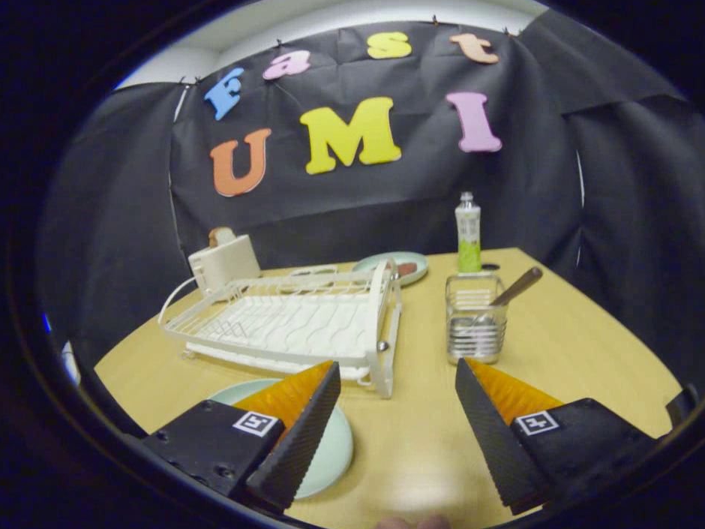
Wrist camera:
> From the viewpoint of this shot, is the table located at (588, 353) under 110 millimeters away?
no
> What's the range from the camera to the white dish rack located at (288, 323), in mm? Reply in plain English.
435 millimeters from the camera.
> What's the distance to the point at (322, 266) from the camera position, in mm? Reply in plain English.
Approximately 800 millimeters.
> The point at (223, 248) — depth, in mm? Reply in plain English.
I'd estimate 624 millimeters.
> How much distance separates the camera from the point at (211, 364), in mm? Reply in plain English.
Close to 328 millimeters.
